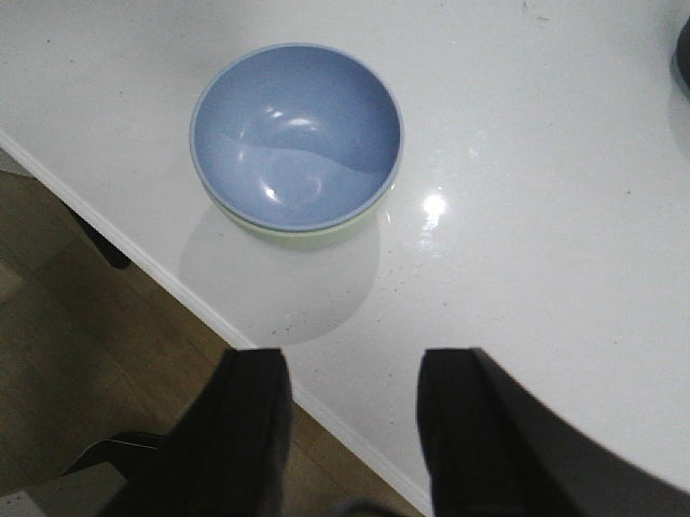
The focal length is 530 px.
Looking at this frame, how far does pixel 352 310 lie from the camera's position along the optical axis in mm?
356

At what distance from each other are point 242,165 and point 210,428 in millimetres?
305

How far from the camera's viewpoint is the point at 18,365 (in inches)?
43.80

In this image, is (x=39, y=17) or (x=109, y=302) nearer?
(x=39, y=17)

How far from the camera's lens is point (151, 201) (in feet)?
1.305

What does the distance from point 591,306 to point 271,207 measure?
22.7 cm

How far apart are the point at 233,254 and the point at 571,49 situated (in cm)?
34.3

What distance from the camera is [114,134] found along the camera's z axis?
1.403 feet

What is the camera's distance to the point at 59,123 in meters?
0.433

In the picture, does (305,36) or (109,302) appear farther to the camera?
(109,302)

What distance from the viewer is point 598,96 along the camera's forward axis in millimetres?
443

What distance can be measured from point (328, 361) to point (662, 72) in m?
0.376

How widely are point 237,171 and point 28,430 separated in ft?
3.167

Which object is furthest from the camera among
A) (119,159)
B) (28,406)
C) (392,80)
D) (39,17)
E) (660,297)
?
(28,406)

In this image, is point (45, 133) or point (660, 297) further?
point (45, 133)

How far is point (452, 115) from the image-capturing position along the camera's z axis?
43.5 centimetres

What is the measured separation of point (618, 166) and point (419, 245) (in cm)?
17.0

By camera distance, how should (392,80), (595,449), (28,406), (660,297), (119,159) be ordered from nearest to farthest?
(595,449)
(660,297)
(119,159)
(392,80)
(28,406)

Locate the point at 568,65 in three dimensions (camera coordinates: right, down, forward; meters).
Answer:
(0.195, -0.155, 0.460)

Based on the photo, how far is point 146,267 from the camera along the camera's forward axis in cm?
37.4

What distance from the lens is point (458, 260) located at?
0.373 metres

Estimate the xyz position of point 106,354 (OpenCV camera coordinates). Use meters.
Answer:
(-0.493, 0.228, 1.122)

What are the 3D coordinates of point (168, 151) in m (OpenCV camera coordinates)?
(-0.136, -0.075, 0.419)
